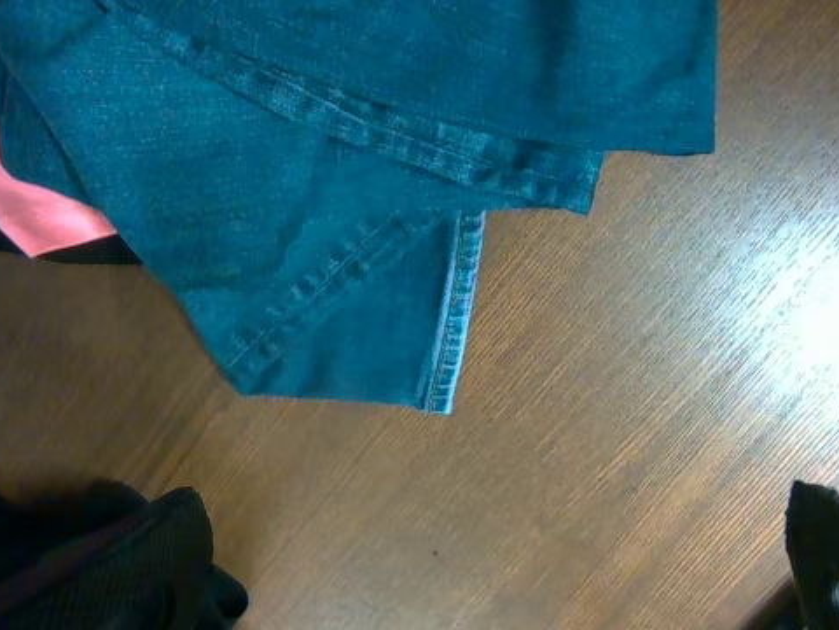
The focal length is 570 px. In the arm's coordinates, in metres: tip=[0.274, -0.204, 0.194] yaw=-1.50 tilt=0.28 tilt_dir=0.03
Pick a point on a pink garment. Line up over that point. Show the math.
Pink garment: at (48, 221)
Spot straight below the gripper: (477, 323)
Offset right in the image: about -0.181 m
Offset up in the image: about 0.052 m
Image right, in the arm's axes = (cos(yaw), sin(yaw)) = (cos(-1.50), sin(-1.50)) = (0.071, -0.997)
Image up, in the arm's axes = (-sin(yaw), cos(yaw)) = (0.997, 0.071)
Move = offset right * image right + offset up * image up = -0.181 * (0.071, -0.997) + 0.052 * (0.997, 0.071) = (0.039, 0.184) m
New position = tip + move = (0.274, -0.204) + (0.039, 0.184) = (0.313, -0.020) m
Distance to move = sqrt(0.039^2 + 0.184^2) = 0.188 m
Lined up before the move (within 0.02 m)? 0.188 >= 0.02, so no
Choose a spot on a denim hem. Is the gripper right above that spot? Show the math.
Denim hem: at (451, 340)
Spot straight below the gripper: (477, 323)
Offset right in the image: about -0.014 m
Offset up in the image: about -0.007 m
Image right, in the arm's axes = (cos(yaw), sin(yaw)) = (cos(-1.50), sin(-1.50)) = (0.071, -0.997)
Image up, in the arm's axes = (-sin(yaw), cos(yaw)) = (0.997, 0.071)
Move = offset right * image right + offset up * image up = -0.014 * (0.071, -0.997) + (-0.007) * (0.997, 0.071) = (-0.008, 0.013) m
New position = tip + move = (0.274, -0.204) + (-0.008, 0.013) = (0.266, -0.191) m
Distance to move = sqrt((-0.008)^2 + 0.013^2) = 0.015 m
Lined up (within 0.02 m)? 0.015 < 0.02, so yes
